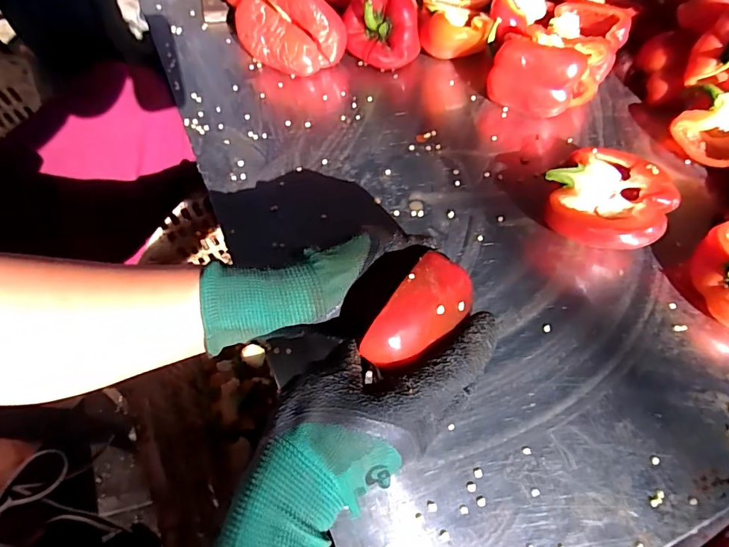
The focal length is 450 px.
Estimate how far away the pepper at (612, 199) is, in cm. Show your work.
Edge pixels: (546, 200), (680, 200)
Physical size ≈ 12.1 cm
Size in the image = 680 - 546 = 134 px
Distance = focal length × physical size / size in the image = 450 × 12.1 / 134 = 40.6 cm
